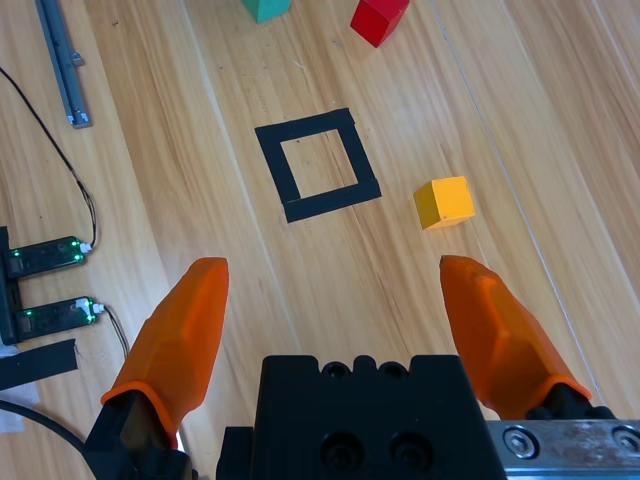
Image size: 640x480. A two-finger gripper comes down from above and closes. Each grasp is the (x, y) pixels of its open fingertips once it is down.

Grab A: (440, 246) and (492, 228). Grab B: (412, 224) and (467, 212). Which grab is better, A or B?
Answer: B

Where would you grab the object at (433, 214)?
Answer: [[408, 180], [465, 233]]

